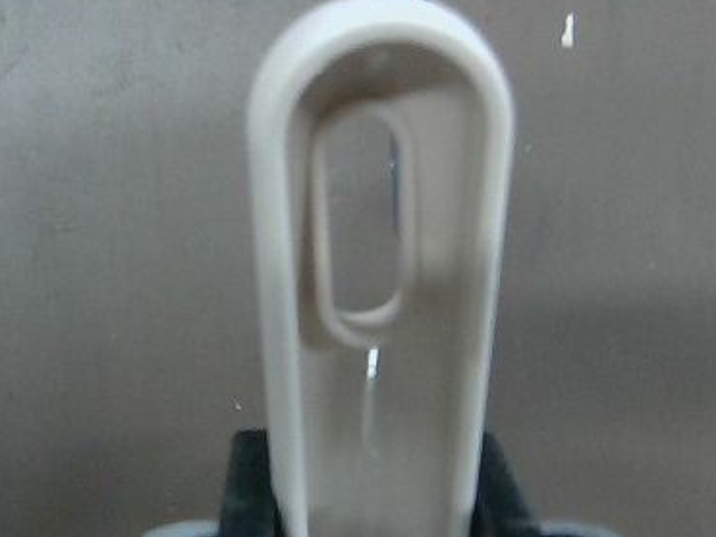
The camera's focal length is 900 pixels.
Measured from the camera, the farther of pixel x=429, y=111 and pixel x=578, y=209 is pixel x=578, y=209.
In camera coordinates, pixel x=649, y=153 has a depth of 22.3 centimetres.
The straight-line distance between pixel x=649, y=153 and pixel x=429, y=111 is 9.5 centimetres.
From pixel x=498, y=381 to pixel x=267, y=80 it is 13.0 centimetres.
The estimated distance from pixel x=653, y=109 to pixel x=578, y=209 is 3.0 centimetres.
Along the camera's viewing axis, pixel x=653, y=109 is 22.1 centimetres out.
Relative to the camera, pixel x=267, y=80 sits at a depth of 11.9 centimetres.
